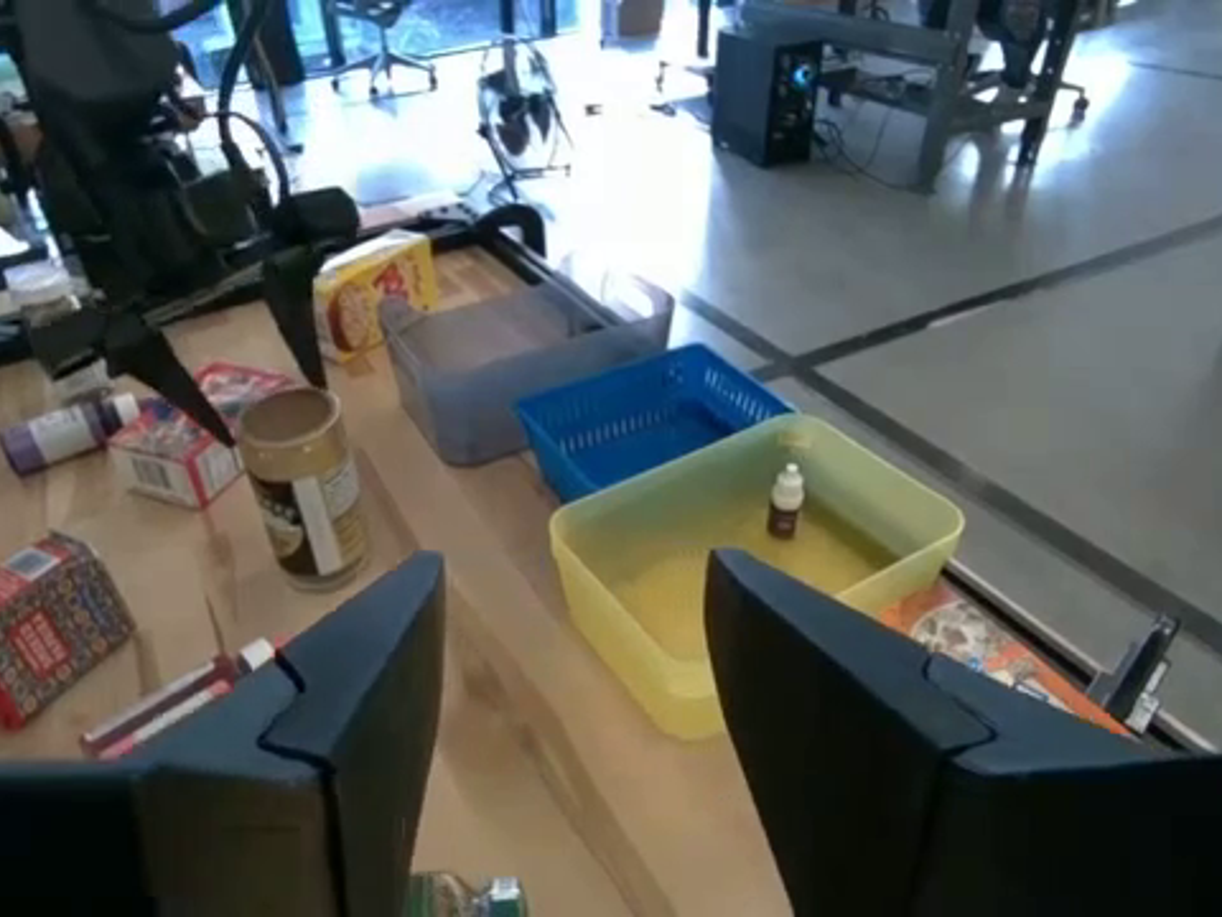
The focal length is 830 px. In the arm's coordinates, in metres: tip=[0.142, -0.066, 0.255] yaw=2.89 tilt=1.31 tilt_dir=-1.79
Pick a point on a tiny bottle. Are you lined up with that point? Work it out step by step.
Tiny bottle: pixel (787, 503)
Where the gripper would land if lowered vertically: below the image
Offset right in the image ≈ 0.125 m
Offset up in the image ≈ 0.302 m
Image right, in the arm's axes = (cos(yaw), sin(yaw)) = (cos(2.89), sin(2.89)) = (-0.969, 0.249)
Image up, in the arm's axes = (-sin(yaw), cos(yaw)) = (-0.249, -0.969)
Move = offset right × image right + offset up × image up = 0.125 × (-0.969, 0.249) + 0.302 × (-0.249, -0.969) = (-0.196, -0.262) m
New position = tip + move = (0.142, -0.066) + (-0.196, -0.262) = (-0.054, -0.328) m
Length of the move = √((-0.196)² + (-0.262)²) = 0.327 m
Lined up (within 0.02 m)? 0.327 ≥ 0.02, so no
